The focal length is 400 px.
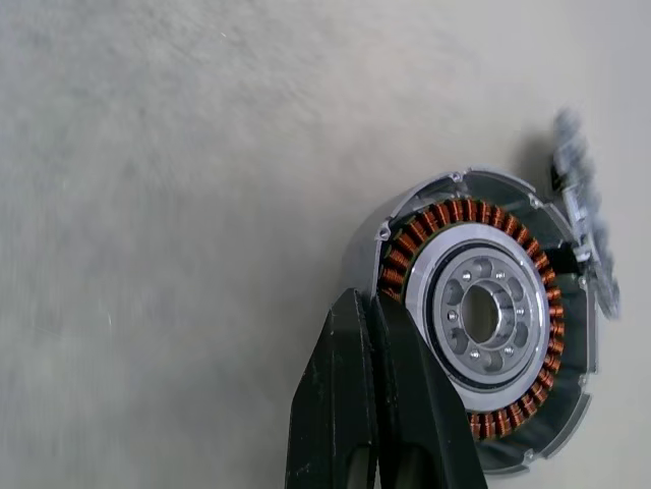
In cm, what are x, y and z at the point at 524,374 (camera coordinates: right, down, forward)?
(5.8, 3.7, 11.4)

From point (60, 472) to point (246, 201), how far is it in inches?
3.11

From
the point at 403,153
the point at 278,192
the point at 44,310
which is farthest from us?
the point at 403,153

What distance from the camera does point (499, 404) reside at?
0.360 ft

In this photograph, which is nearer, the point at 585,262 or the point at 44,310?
the point at 44,310

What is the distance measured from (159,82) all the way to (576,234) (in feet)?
0.49

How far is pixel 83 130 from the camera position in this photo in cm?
10.6

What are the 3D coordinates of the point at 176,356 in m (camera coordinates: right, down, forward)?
(-0.037, 0.029, 0.103)

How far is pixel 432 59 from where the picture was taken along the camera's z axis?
0.554ft

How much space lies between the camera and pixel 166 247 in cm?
10.8

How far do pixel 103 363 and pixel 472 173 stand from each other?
115mm

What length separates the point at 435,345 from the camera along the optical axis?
0.348ft

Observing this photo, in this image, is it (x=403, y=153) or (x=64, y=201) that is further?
(x=403, y=153)

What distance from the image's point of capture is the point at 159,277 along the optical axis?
0.347ft

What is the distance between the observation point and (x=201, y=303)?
0.11 meters

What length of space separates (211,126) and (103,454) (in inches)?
3.56

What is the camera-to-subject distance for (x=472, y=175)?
0.410 ft

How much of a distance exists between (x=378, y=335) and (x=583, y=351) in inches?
3.91

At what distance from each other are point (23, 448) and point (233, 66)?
0.11 metres

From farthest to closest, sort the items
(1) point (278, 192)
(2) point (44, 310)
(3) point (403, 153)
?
(3) point (403, 153) > (1) point (278, 192) > (2) point (44, 310)

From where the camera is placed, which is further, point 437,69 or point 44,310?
point 437,69

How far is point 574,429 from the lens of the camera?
118 mm

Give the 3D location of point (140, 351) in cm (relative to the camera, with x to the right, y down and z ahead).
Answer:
(-4.5, 2.7, 10.0)
